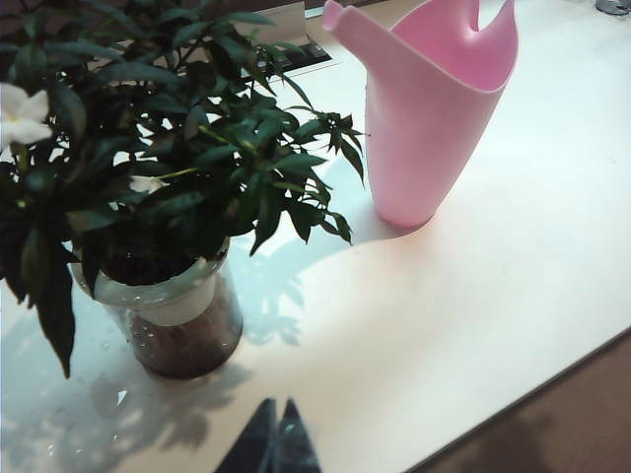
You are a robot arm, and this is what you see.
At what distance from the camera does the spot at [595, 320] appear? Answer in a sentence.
The spot at [595, 320] has a depth from the camera of 17.6 inches.
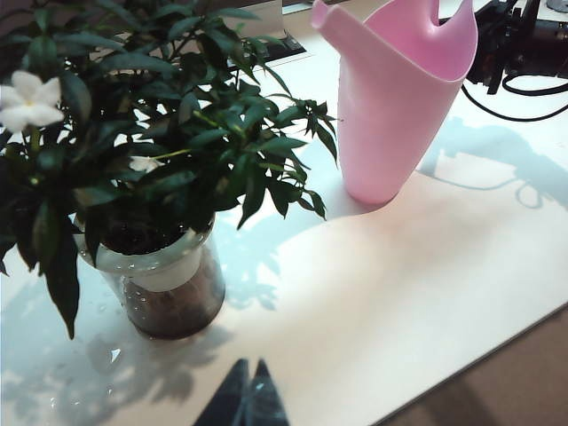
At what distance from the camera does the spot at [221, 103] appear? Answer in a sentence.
The spot at [221, 103] has a depth from the camera of 7.7 inches.
